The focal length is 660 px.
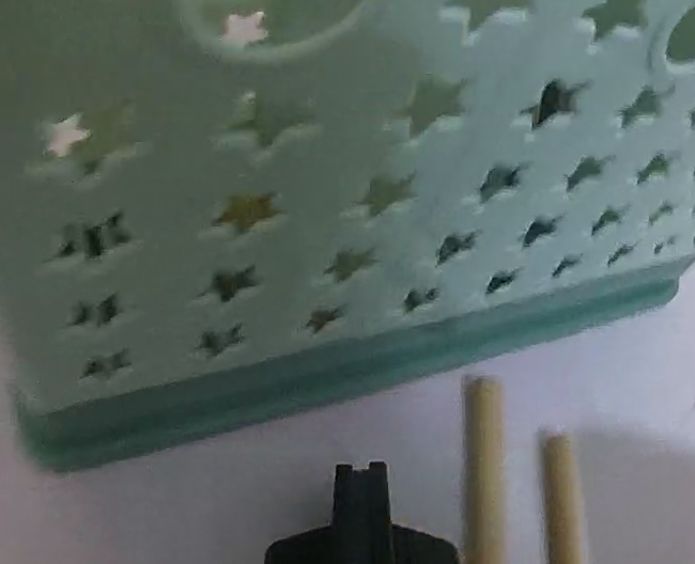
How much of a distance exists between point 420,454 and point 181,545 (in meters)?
0.058

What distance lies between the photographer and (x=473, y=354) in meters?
0.159

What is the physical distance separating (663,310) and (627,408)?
0.144 feet

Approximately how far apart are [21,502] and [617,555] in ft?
0.463

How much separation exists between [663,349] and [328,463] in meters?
0.115

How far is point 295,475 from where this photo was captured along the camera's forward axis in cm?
13.6

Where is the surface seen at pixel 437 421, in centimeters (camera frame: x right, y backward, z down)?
(2.1, -15.2, 3.3)

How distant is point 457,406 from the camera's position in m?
0.156

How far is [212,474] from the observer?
132 mm

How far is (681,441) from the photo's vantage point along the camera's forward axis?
0.564 ft

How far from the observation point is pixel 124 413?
118mm

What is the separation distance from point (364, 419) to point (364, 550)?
0.169ft

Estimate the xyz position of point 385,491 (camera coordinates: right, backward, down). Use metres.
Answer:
(0.007, -0.112, 0.037)

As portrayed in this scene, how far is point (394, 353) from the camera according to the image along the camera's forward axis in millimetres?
143

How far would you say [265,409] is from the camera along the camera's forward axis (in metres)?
0.136

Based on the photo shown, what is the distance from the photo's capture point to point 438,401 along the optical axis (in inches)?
6.09

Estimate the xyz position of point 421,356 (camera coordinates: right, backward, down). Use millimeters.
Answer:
(17, -149, 17)
